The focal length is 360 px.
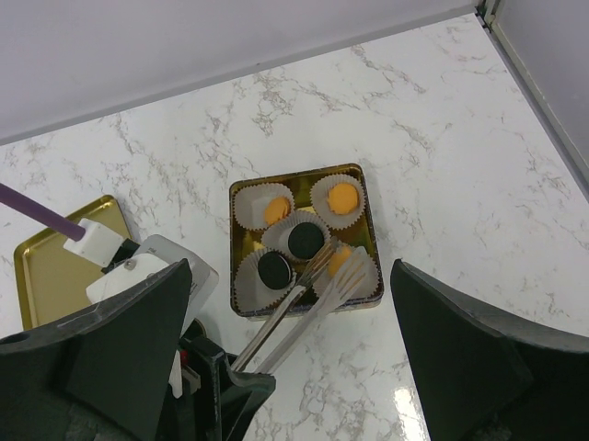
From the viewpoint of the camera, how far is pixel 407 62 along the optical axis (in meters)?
0.559

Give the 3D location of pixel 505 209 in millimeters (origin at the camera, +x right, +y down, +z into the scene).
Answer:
(264, -14, 443)

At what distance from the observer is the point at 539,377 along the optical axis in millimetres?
60

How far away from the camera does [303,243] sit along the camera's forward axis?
44.6cm

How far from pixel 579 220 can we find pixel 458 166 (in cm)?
15.0

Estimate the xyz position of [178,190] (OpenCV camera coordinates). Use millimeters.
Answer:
(-173, -46, 540)

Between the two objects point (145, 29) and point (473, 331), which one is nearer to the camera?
point (473, 331)

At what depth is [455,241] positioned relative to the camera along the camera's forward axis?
439 mm

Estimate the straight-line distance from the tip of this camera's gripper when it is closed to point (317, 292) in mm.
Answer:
272

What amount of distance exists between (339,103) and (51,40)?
0.438 m

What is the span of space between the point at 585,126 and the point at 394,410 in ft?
1.414

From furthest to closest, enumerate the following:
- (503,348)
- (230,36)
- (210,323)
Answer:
1. (230,36)
2. (210,323)
3. (503,348)

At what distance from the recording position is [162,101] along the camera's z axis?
61.9cm

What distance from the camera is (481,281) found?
1.364 feet

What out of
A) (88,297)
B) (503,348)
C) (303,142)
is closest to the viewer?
(503,348)

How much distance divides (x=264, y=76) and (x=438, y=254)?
15.61 inches

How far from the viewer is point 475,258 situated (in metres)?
0.427

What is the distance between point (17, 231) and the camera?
1.853 feet

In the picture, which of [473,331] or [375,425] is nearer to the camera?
[473,331]

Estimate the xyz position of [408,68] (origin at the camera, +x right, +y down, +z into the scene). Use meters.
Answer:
(0.179, -0.238, 0.555)

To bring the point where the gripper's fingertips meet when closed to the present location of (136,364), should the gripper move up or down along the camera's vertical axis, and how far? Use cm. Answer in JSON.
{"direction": "down", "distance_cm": 1.9}

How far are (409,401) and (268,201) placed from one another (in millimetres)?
292

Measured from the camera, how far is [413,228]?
0.454m

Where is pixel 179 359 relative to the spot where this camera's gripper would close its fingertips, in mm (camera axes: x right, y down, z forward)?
(-55, 49, 30)

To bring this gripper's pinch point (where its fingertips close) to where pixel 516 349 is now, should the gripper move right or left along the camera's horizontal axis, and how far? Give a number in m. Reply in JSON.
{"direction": "right", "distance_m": 0.043}

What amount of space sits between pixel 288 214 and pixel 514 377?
1.309 ft

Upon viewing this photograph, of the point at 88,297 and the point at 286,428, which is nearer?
the point at 88,297
